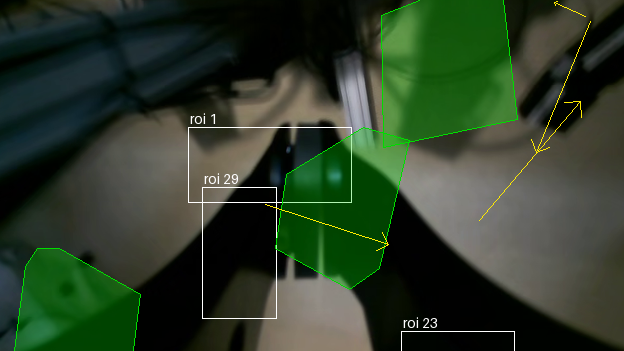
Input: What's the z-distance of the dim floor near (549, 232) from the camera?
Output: 89.2 centimetres
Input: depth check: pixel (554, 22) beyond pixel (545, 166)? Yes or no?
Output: no
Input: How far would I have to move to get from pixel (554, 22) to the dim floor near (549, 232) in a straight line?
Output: 50.2 centimetres
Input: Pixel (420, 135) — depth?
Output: 86.2 centimetres
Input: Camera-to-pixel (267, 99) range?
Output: 99.8 centimetres
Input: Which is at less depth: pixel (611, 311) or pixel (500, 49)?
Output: pixel (500, 49)
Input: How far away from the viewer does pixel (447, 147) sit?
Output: 85.5 centimetres
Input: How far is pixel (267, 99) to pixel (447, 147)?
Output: 49.0 centimetres
